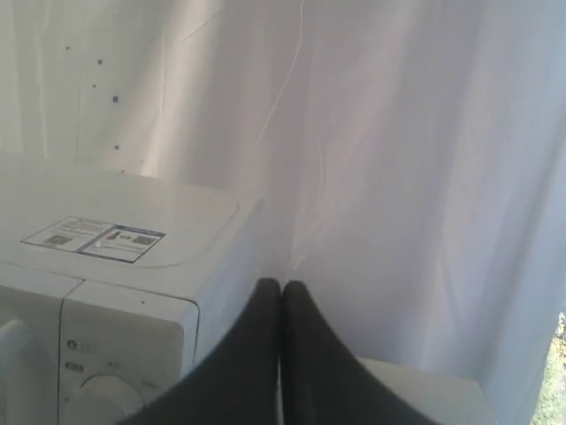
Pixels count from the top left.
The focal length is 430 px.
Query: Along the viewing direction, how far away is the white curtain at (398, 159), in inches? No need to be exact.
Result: 27
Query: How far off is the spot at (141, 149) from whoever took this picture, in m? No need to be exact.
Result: 0.76
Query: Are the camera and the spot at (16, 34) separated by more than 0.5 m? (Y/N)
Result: Y
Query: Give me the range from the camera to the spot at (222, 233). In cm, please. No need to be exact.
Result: 39
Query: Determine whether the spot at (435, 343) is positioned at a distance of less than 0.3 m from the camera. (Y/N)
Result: N
